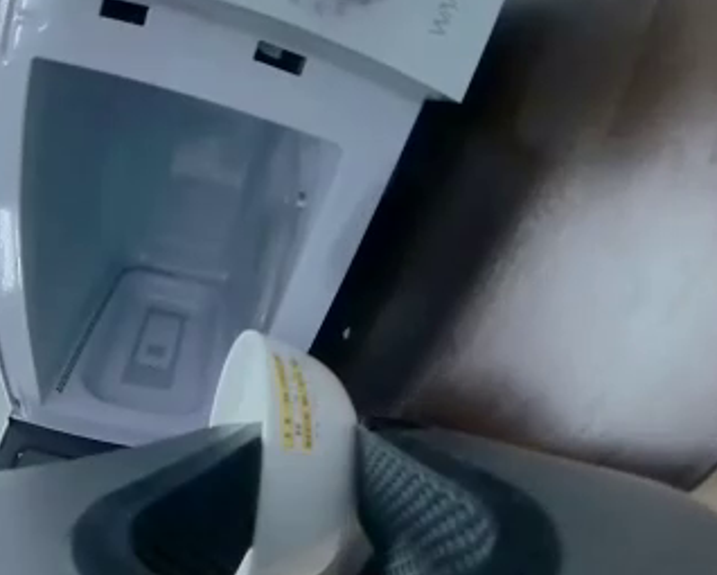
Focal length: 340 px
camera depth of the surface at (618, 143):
4 in.
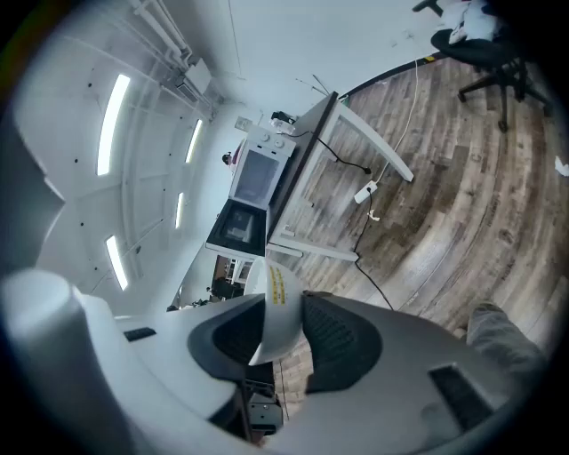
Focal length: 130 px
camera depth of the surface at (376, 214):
36 in.
